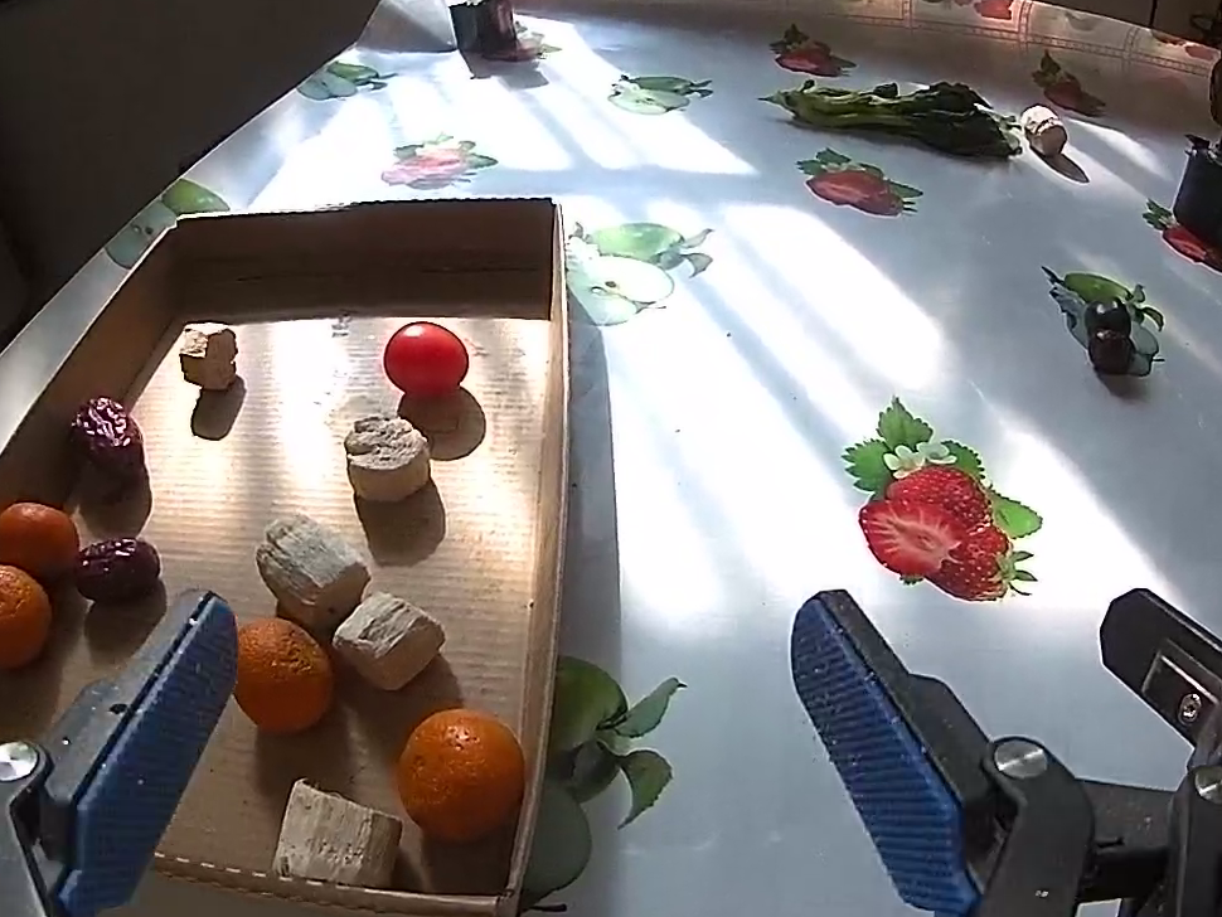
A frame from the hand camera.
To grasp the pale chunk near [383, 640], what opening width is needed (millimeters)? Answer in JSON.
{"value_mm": 25}
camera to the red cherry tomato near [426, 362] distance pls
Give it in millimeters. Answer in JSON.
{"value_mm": 290}
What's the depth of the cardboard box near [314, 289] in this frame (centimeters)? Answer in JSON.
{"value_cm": 37.0}
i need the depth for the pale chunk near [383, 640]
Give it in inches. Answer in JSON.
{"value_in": 7.8}
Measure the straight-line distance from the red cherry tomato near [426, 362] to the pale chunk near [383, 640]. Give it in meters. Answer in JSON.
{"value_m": 0.120}
